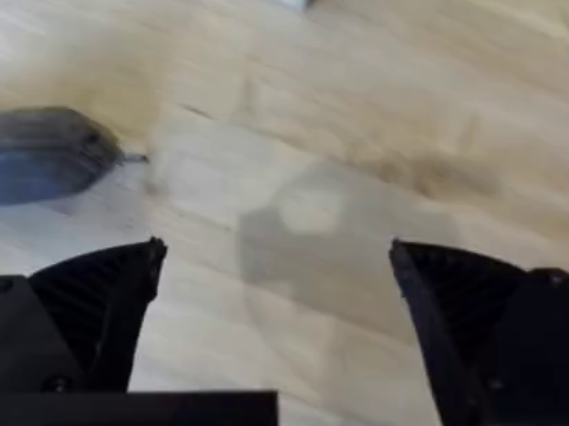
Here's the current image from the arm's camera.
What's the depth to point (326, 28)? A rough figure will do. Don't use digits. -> Eighteen inches
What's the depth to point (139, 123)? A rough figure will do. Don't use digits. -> Nineteen inches
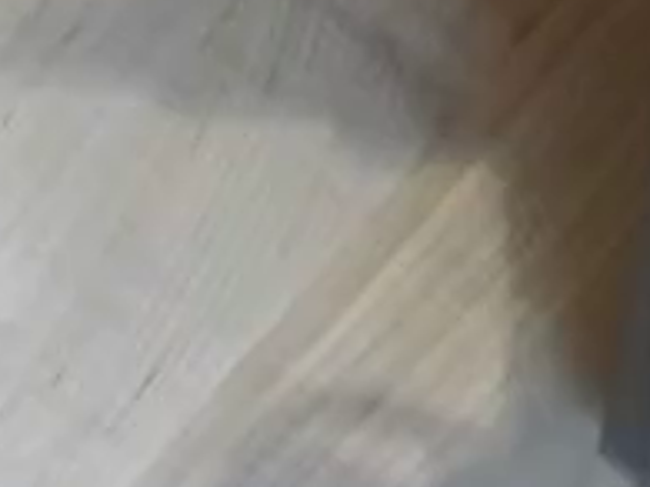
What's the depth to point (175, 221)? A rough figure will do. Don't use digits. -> Ten inches
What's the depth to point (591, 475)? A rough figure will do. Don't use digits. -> Ten inches
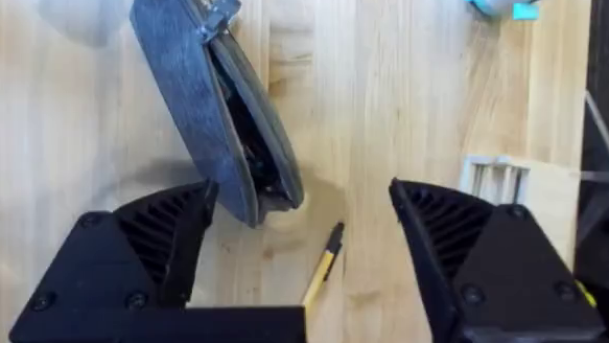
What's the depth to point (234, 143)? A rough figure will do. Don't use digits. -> Twelve inches
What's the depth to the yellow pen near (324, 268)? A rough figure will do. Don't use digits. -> Sixteen inches
